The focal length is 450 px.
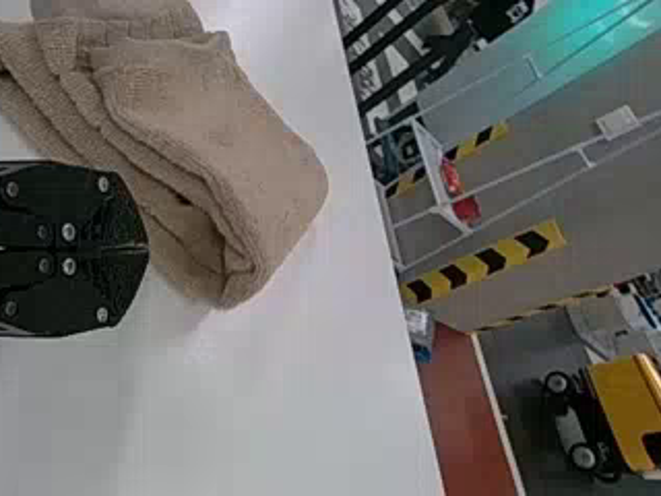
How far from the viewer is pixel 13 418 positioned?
0.17 metres

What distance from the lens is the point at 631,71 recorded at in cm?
195.6

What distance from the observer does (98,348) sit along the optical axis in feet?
0.70

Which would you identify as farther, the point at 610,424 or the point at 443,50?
the point at 610,424

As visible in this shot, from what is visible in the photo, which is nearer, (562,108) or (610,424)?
(562,108)

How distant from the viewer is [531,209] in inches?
79.47

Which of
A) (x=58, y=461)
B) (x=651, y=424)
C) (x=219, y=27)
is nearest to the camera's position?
(x=58, y=461)

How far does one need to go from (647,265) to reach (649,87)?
868 mm

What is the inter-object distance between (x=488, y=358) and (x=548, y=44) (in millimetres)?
1902

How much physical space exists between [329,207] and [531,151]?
6.424 ft

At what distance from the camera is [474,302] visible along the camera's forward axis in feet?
8.00

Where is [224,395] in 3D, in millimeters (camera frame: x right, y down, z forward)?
(-63, 87, 260)

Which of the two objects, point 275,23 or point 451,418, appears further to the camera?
point 451,418

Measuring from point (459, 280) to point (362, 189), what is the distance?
5.824ft

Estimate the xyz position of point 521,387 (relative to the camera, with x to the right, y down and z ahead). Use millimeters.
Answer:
(1365, 1002, 3318)

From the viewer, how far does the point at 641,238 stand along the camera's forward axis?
205.0 centimetres

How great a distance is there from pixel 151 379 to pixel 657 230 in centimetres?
232.4

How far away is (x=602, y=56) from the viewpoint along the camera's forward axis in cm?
206.8

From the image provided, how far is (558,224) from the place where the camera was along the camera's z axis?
6.429ft

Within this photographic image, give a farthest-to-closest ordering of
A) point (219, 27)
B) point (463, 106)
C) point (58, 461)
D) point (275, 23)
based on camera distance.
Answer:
1. point (463, 106)
2. point (275, 23)
3. point (219, 27)
4. point (58, 461)

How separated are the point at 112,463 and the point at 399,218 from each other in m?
2.37

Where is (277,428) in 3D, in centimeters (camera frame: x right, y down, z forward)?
(-3.4, 11.4, 28.2)

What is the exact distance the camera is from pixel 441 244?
2.25m
